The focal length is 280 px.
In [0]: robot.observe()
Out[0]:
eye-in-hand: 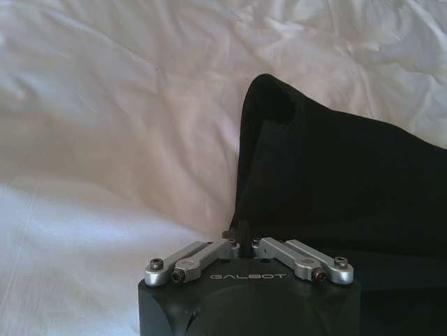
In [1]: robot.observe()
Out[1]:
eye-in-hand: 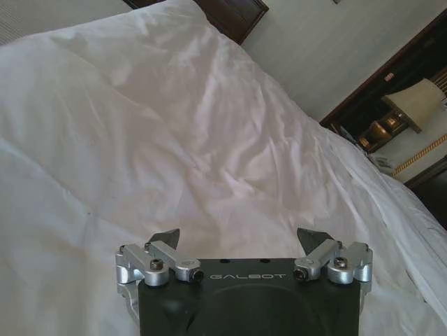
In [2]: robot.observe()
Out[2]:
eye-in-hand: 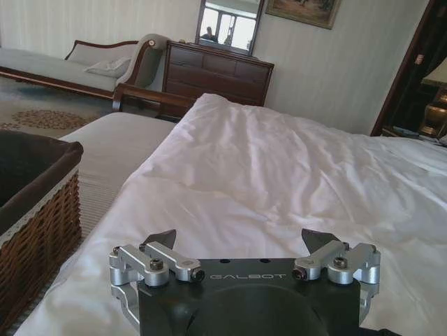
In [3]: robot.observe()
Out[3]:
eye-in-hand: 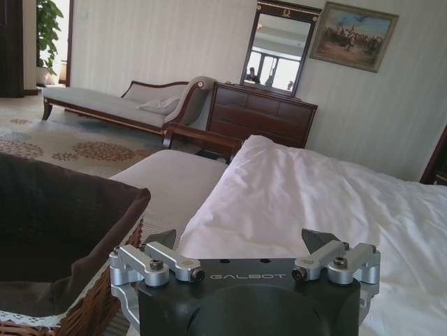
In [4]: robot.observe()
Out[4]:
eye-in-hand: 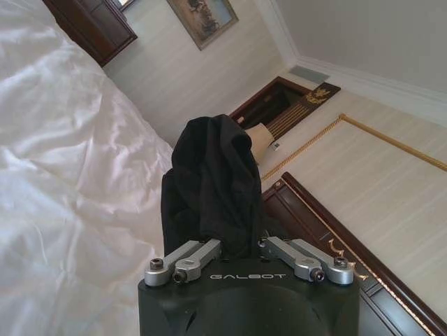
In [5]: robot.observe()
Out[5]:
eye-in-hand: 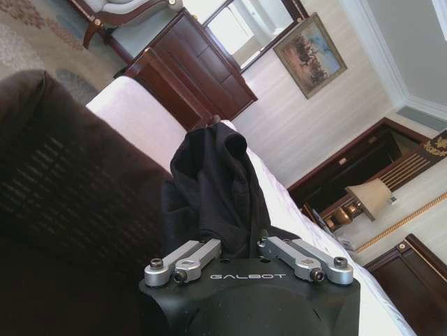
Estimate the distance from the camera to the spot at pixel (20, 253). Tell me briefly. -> Somewhere near 13.0 inches.
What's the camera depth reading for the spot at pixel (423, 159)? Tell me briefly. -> 116.5 inches.
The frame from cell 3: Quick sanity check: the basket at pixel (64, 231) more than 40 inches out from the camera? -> No.
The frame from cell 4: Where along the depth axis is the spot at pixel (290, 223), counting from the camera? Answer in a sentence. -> I'd estimate 88.1 inches.
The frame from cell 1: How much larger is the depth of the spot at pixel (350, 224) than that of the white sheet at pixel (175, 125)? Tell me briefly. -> Close to 11.2 inches.
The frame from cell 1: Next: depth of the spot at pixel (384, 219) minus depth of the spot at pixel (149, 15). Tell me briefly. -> Just about 11.4 inches.
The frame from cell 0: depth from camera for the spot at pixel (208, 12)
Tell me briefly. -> Somewhere near 15.5 inches.
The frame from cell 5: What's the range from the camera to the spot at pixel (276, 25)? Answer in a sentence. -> I'd say 121.7 inches.
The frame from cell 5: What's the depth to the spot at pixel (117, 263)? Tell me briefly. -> 16.1 inches or so.
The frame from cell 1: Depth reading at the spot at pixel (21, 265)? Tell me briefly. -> 7.3 inches, roughly.
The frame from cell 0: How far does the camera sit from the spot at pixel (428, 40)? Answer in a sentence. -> I'd estimate 26.3 inches.
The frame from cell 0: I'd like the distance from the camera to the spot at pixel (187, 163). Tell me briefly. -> Roughly 10.0 inches from the viewpoint.
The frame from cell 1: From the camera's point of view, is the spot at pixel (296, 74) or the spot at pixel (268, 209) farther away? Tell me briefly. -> The spot at pixel (296, 74), by depth.
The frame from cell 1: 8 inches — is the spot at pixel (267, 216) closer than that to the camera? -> No.
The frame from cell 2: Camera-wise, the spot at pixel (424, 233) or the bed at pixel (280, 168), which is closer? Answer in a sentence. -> The spot at pixel (424, 233) is nearer.
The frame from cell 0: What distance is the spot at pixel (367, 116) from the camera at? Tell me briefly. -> Approximately 14.8 inches.
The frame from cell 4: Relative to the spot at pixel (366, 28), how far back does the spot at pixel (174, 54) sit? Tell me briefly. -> About 37.7 inches further away.
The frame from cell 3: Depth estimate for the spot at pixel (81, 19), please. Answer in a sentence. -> It's roughly 137.8 inches from the lens.
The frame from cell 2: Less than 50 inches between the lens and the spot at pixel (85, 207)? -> Yes.
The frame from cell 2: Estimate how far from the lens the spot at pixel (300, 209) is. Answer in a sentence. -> I'd say 23.6 inches.
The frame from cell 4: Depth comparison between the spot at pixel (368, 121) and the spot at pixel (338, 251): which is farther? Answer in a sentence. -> The farther one is the spot at pixel (368, 121).
